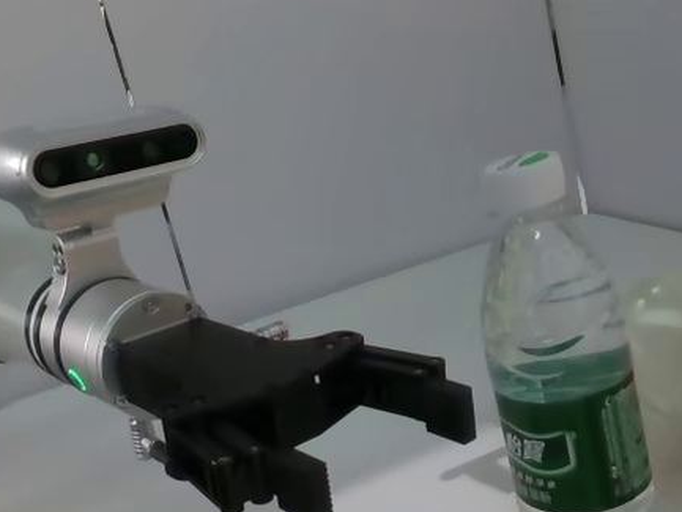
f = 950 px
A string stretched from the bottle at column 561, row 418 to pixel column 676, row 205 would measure 49.4 centimetres.
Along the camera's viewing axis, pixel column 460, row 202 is 94.4 centimetres out.
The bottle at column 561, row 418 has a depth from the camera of 40.0 centimetres.
